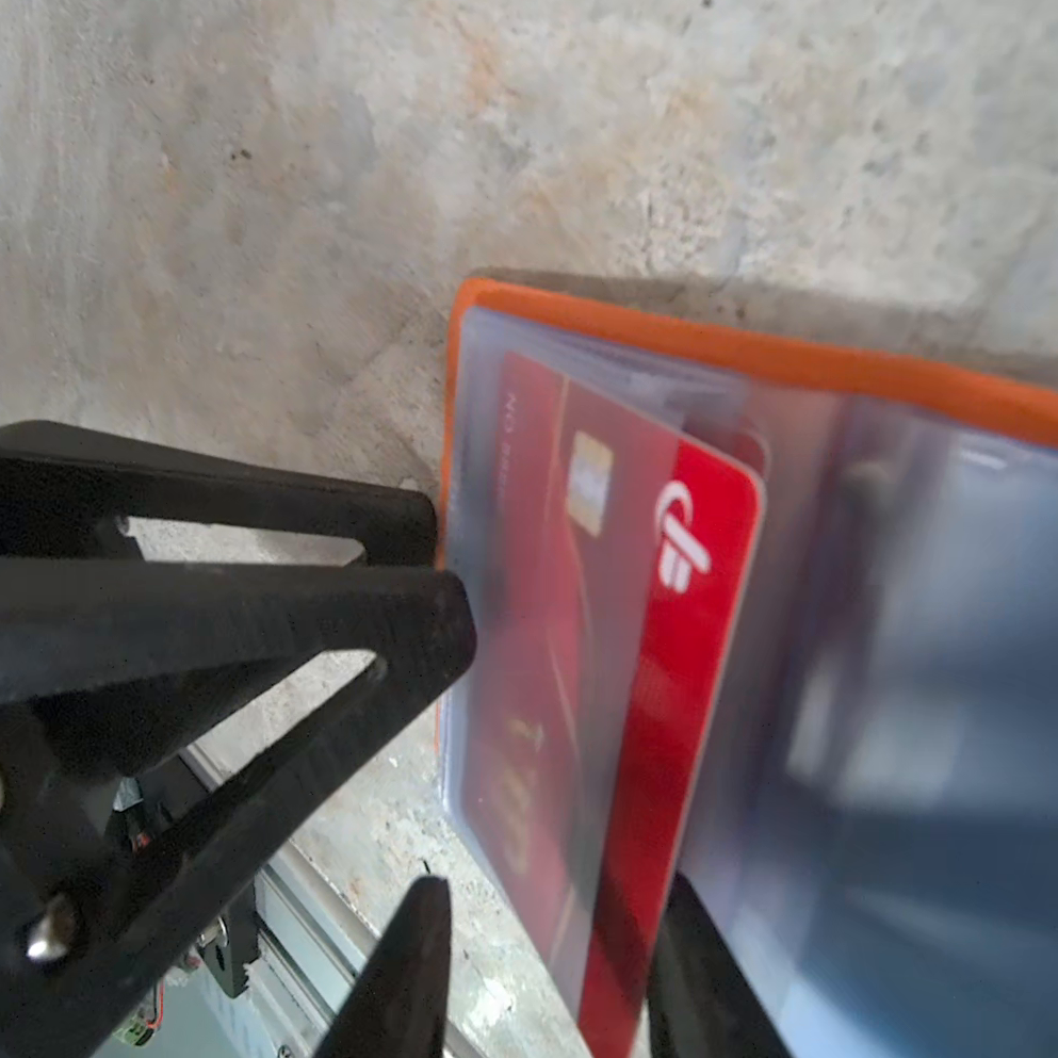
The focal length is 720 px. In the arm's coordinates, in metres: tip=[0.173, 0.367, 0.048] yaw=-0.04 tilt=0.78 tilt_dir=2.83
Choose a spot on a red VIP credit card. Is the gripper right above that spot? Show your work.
Red VIP credit card: at (624, 507)
Where the gripper would land: (601, 853)
Error right in the picture ≈ -0.001 m
Error up in the picture ≈ 0.048 m
Picture right, in the arm's axes = (cos(yaw), sin(yaw)) = (cos(-0.04), sin(-0.04)) = (0.999, -0.040)
Picture up, in the arm's axes = (-sin(yaw), cos(yaw)) = (0.040, 0.999)
Move = error right × picture right + error up × picture up = -0.001 × (0.999, -0.040) + 0.048 × (0.040, 0.999) = (0.001, 0.048) m
Goal = tip + move = (0.173, 0.367) + (0.001, 0.048) = (0.174, 0.415) m
Length of the move = √(0.001² + 0.048²) = 0.048 m
Lined up (within 0.02 m)? 0.048 ≥ 0.02, so no
